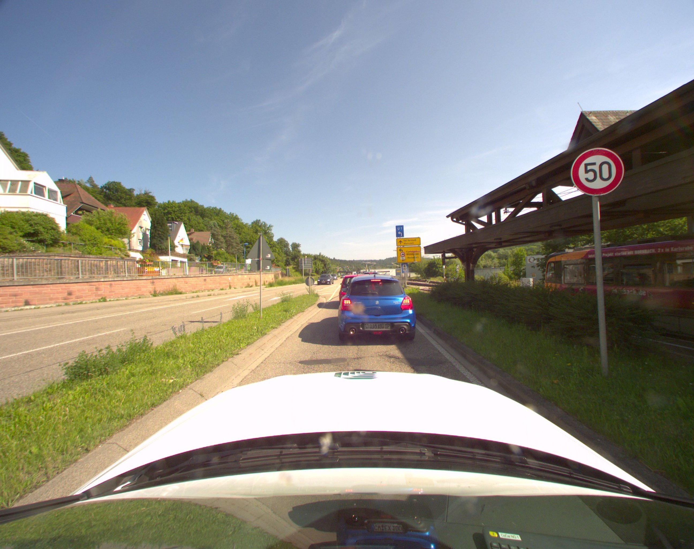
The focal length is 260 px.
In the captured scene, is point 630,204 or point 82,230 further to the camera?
point 82,230

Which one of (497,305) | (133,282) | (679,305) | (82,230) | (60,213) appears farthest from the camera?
(60,213)

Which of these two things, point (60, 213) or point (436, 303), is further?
point (60, 213)

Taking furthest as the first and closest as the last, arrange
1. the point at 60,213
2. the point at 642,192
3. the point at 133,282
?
the point at 60,213 → the point at 133,282 → the point at 642,192

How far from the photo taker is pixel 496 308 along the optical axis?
722 centimetres

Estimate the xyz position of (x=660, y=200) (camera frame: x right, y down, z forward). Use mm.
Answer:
(5632, -1298, 4738)

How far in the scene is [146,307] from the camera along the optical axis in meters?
12.7

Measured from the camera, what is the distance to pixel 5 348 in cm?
568

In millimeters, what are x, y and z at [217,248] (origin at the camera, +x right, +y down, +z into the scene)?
(-37813, -6883, 73108)

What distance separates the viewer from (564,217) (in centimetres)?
576

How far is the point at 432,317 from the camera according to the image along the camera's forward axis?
7429 millimetres

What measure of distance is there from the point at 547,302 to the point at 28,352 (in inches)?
432

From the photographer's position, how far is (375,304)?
5582 millimetres

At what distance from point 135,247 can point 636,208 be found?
216 ft

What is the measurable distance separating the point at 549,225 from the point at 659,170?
323cm

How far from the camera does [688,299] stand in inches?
433

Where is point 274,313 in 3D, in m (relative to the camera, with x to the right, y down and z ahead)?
(-2.60, 1.33, 8.71)

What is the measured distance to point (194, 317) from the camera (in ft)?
31.3

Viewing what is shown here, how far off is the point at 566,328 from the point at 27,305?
19694 mm

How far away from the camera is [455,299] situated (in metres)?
9.33

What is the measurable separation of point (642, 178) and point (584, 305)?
2.11 meters

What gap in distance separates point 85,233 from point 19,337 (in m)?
20.4

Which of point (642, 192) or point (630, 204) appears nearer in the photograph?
point (642, 192)
